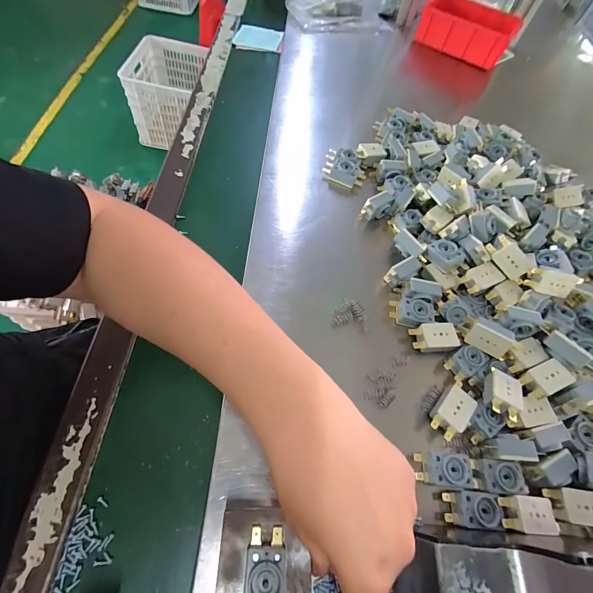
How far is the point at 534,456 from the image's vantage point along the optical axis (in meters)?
0.290

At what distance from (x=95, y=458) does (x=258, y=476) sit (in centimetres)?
14.3

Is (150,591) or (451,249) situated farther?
(451,249)

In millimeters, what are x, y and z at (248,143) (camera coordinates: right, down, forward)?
(-97, -310, 661)

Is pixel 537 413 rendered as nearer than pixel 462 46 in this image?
Yes

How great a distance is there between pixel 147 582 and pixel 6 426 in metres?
0.162

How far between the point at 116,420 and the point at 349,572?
0.781 ft

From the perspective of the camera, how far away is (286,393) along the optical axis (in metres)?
0.188

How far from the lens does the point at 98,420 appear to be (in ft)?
0.970

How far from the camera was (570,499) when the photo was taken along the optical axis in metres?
0.284

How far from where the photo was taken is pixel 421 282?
0.367 meters

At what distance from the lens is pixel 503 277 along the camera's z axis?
0.367 meters

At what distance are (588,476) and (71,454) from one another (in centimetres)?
44.4

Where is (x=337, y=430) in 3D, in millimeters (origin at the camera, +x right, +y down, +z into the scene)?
(24, 78, 189)

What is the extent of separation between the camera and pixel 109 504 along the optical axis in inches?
10.50

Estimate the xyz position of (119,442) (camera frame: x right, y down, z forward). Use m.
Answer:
(-0.159, 0.131, 0.292)

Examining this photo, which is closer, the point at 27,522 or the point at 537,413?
the point at 27,522

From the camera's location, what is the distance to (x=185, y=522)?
0.881 ft

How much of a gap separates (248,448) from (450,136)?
554 mm

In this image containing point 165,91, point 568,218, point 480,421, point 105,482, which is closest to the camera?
point 105,482

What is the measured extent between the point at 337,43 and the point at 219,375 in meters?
0.851

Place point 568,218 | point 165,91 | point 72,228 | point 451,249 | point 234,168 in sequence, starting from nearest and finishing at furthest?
point 72,228
point 451,249
point 568,218
point 234,168
point 165,91

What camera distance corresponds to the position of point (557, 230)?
1.367ft
